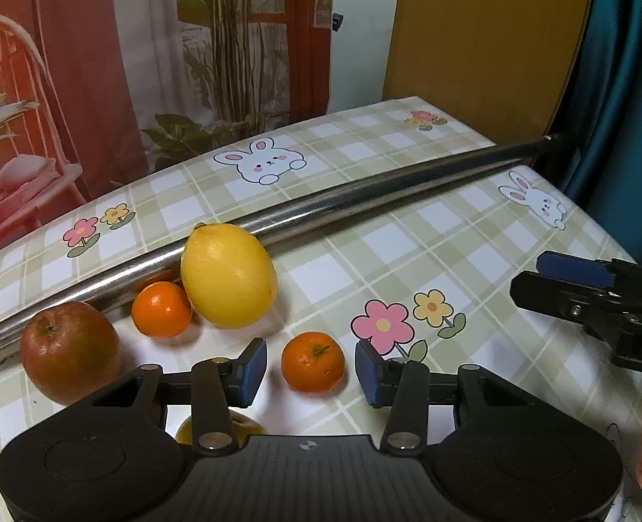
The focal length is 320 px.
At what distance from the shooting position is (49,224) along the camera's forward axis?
0.785ft

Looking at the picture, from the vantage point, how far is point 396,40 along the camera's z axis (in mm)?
405

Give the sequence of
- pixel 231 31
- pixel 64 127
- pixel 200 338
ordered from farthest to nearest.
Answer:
pixel 231 31 > pixel 64 127 > pixel 200 338

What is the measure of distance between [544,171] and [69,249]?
0.707m

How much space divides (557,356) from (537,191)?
216 millimetres

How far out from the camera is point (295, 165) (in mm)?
298

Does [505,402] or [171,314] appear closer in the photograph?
[505,402]

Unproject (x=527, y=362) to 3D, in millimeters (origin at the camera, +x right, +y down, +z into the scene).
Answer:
(141, 67, 177)

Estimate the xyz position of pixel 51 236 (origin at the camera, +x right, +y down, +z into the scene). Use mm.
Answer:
(-256, -25, 224)

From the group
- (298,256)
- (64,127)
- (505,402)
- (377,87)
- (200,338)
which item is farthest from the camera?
(377,87)

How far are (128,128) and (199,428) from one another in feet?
1.547

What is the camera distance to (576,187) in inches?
16.84

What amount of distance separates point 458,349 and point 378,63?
3.206 ft

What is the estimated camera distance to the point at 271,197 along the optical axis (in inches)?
10.41

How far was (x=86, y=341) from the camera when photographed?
124 millimetres

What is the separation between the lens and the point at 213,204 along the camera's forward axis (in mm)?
256

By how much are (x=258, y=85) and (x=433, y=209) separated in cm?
38.0

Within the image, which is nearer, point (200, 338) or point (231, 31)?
point (200, 338)

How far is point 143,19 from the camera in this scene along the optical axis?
0.284 metres

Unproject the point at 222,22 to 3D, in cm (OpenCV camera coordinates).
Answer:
(-14.1, -35.2, 35.9)

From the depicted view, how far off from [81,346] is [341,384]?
0.139m

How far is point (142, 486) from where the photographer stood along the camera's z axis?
1.55 inches

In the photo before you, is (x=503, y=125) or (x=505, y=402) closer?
(x=505, y=402)
